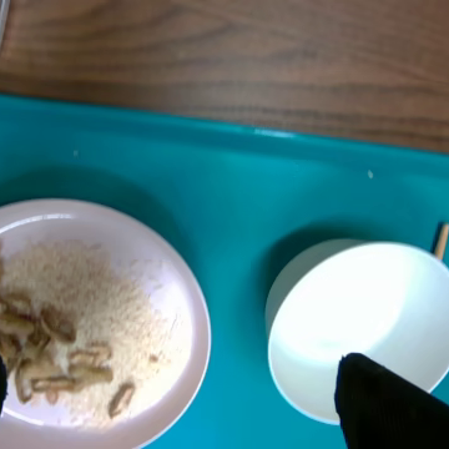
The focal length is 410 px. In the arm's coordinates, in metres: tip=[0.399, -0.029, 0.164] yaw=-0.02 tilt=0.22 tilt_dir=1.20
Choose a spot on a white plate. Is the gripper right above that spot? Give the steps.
White plate: pixel (41, 220)
Going straight down, the gripper lands at: (150, 213)
Gap right in the picture ≈ -0.067 m
Gap up in the picture ≈ -0.002 m
Picture right, in the arm's axes = (cos(yaw), sin(yaw)) = (cos(-0.02), sin(-0.02)) = (1.000, -0.020)
Picture up, in the arm's axes = (-sin(yaw), cos(yaw)) = (0.020, 1.000)
Move = gap right * picture right + gap up * picture up = -0.067 * (1.000, -0.020) + (-0.002) * (0.020, 1.000) = (-0.067, -0.001) m
Target = tip + move = (0.399, -0.029) + (-0.067, -0.001) = (0.332, -0.030) m
Length of the move = sqrt((-0.067)^2 + (-0.001)^2) = 0.067 m
Lined up (within 0.02 m)? 0.067 >= 0.02, so no
